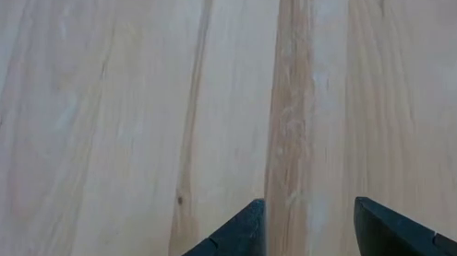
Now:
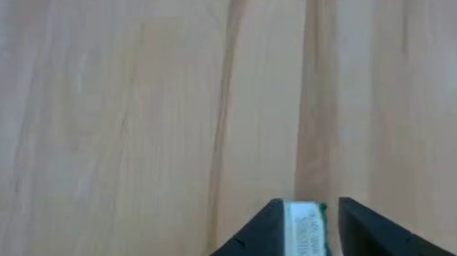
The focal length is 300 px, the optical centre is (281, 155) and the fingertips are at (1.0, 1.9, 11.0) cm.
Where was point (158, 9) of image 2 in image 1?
out of view
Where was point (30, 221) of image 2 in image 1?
[12, 152]
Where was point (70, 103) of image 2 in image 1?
[54, 48]
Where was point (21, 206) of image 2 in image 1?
[5, 138]
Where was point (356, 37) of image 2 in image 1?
out of view
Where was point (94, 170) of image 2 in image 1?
[74, 110]
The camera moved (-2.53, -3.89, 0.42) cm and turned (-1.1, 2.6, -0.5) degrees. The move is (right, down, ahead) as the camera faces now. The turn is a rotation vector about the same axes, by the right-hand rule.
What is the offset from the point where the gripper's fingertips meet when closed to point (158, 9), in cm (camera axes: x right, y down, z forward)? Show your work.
Same point in image 1: out of view, so can't triangulate
Depth ≈ 17.9 cm
Right of the camera = (x − centre x) × depth ÷ focal length = (158 − 281) × 17.9 ÷ 300 = -7.3 cm
Down from the camera = (y − centre y) × depth ÷ focal length = (9 − 155) × 17.9 ÷ 300 = -8.7 cm
Offset = (right, down, depth) − fingertips = (-7.3, -8.7, 17.9) − (1.0, 1.9, 11.0) = (-8.3, -10.6, 6.9) cm
Is that point where the fingertips would close? no
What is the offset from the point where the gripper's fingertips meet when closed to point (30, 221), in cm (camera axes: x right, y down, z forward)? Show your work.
Same point in image 1: (12, 152)
Lens distortion: small
With the camera's turn undone = (12, 152) rotated by (1.1, -2.6, 0.5) degrees = (-14, 143)
Parallax in y = 143 − 221 = -78 px
Pixels from centre = 143 − 155 = -12 px
Depth = (focal length × move down − pixels from centre × move ahead) ÷ parallax = (300 × (-3.89) − (-12) × 0.42) ÷ (-78) = (-1167 − (-5.04)) ÷ (-78) = -1161.96 ÷ (-78) = 14.9 cm
Right of the camera ≈ -12.7 cm
Down from the camera ≈ 3.3 cm
Offset = (right, down, depth) − fingertips = (-12.7, 3.3, 14.9) − (1.0, 1.9, 11.0) = (-13.7, 1.4, 3.9) cm
Is that point where the fingertips would close? no
